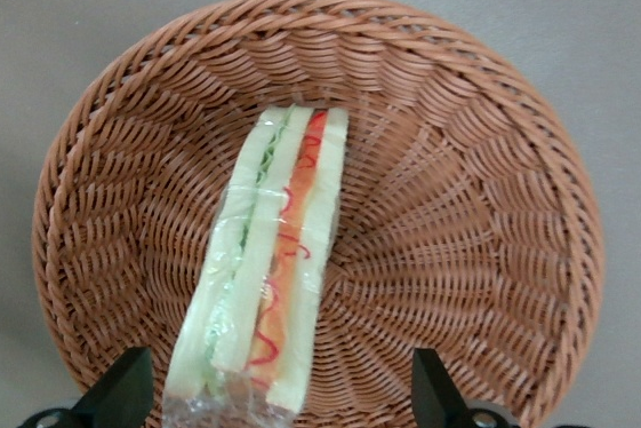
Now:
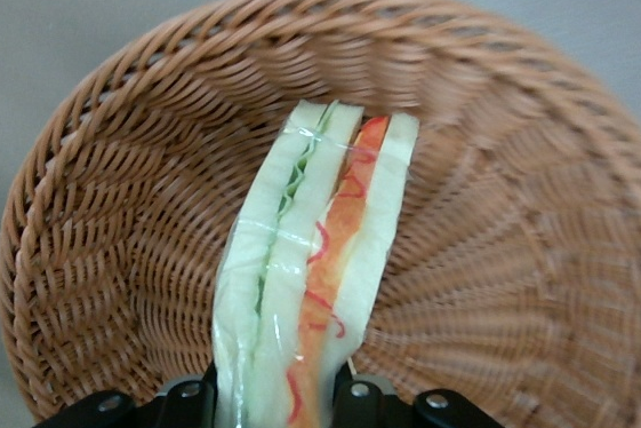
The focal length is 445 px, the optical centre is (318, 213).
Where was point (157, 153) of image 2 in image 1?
[165, 129]
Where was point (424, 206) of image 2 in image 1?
[388, 175]
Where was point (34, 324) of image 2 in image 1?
[62, 271]
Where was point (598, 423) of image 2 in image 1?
[530, 356]
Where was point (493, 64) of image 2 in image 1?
[432, 54]
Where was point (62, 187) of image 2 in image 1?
[88, 154]
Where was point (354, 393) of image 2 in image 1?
on the gripper
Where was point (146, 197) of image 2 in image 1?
[156, 167]
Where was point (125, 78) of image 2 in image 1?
[142, 64]
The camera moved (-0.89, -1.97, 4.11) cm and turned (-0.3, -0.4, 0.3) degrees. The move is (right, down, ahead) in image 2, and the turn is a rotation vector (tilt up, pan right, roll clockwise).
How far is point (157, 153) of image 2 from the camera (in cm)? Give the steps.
Same point in image 1: (165, 129)
Lens distortion: small
With the camera's turn undone = (165, 129) rotated by (0.3, 0.4, -0.3) degrees = (168, 128)
Parallax in y = 128 − 153 = -25 px
Pixels from centre = 128 − 213 = -85 px
Depth = (focal length × move down − pixels from centre × move ahead) ÷ parallax = (445 × (-1.97) − (-85) × 4.11) ÷ (-25) = (-876.65 − (-349.35)) ÷ (-25) = -527.3 ÷ (-25) = 21.1 cm
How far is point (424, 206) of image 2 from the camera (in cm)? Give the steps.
Same point in image 1: (388, 175)
Lens distortion: small
With the camera's turn undone = (388, 175) rotated by (0.3, 0.4, -0.3) degrees = (391, 172)
Parallax in y = 172 − 206 = -34 px
Pixels from centre = 172 − 213 = -41 px
Depth = (focal length × move down − pixels from centre × move ahead) ÷ parallax = (445 × (-1.97) − (-41) × 4.11) ÷ (-34) = (-876.65 − (-168.51)) ÷ (-34) = -708.14 ÷ (-34) = 20.8 cm
